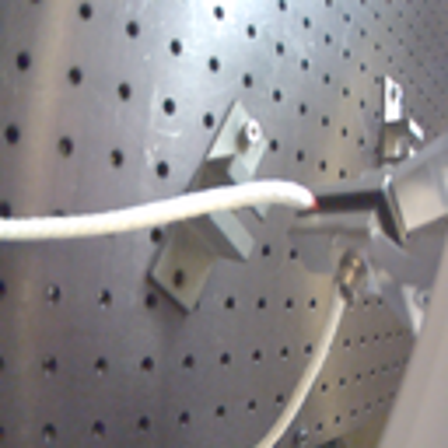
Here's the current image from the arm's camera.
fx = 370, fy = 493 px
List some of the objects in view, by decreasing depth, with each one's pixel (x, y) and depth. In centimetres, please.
- gray metal bracket: [400, 134]; 30.2 cm
- gray metal bracket: [183, 264]; 18.3 cm

